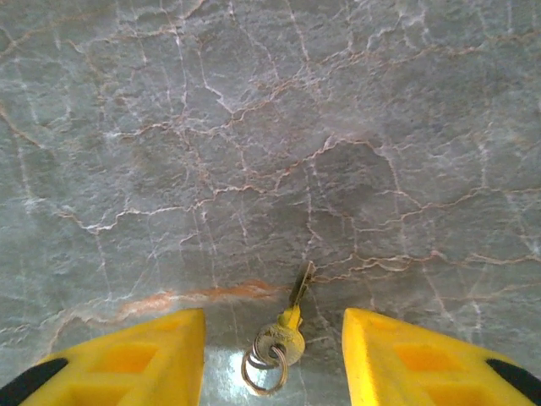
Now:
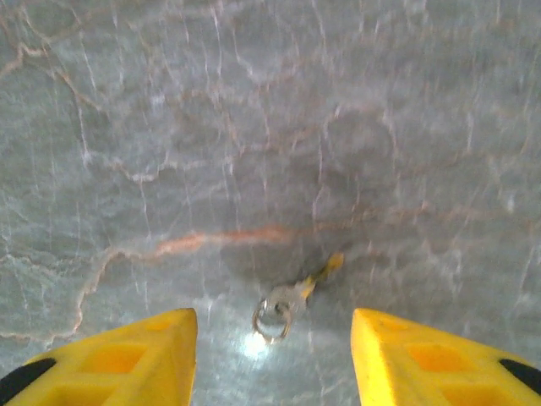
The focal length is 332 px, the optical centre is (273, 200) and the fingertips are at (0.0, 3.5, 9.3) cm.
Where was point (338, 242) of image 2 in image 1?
[334, 298]
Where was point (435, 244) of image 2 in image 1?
[449, 296]
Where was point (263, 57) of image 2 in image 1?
[235, 81]
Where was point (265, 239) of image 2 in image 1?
[248, 297]
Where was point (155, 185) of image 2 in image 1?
[114, 236]
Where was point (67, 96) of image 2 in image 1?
[3, 133]
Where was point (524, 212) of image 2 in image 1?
out of view
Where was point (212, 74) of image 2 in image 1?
[176, 103]
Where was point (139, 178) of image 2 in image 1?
[95, 228]
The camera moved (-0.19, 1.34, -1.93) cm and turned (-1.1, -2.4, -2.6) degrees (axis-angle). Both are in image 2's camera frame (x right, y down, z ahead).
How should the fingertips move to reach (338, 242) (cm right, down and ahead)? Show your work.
Same point in image 1: (334, 298)
Lens distortion: small
Without the rotation = (334, 298) rotated by (1.1, 2.4, 2.6) degrees = (344, 295)
Parallax in y = 295 - 242 = 53 px
Pixels from centre = 295 - 200 = 95 px
Depth = (focal length * move down - pixels from centre * move ahead) / parallax = (332 * 1.34 - 95 * (-1.93)) / 53 = (444.88 - (-183.35)) / 53 = 628.23 / 53 = 11.9 cm
Right of the camera = (x - centre x) * depth / focal length = (338 - 273) * 11.9 / 332 = 2.3 cm
Down from the camera = (y - centre y) * depth / focal length = (242 - 200) * 11.9 / 332 = 1.5 cm
From the fingertips = (right, down, depth) - fingertips = (2.3, 1.5, 11.9) - (0.0, 3.5, 9.3) = (2.3, -2.0, 2.6) cm
Between the fingers? no
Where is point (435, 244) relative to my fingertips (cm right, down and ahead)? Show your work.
Same point in image 1: (449, 296)
Lens distortion: small
Without the rotation = (449, 296) rotated by (1.1, 2.4, 2.6) degrees = (462, 300)
Parallax in y = 300 - 244 = 56 px
Pixels from centre = 300 - 200 = 100 px
Depth = (focal length * move down - pixels from centre * move ahead) / parallax = (332 * 1.34 - 100 * (-1.93)) / 56 = (444.88 - (-193)) / 56 = 637.88 / 56 = 11.4 cm
Right of the camera = (x - centre x) * depth / focal length = (435 - 273) * 11.4 / 332 = 5.6 cm
Down from the camera = (y - centre y) * depth / focal length = (244 - 200) * 11.4 / 332 = 1.5 cm
From the fingertips = (right, down, depth) - fingertips = (5.6, 1.5, 11.4) - (0.0, 3.5, 9.3) = (5.6, -2.0, 2.1) cm
Between the fingers? no
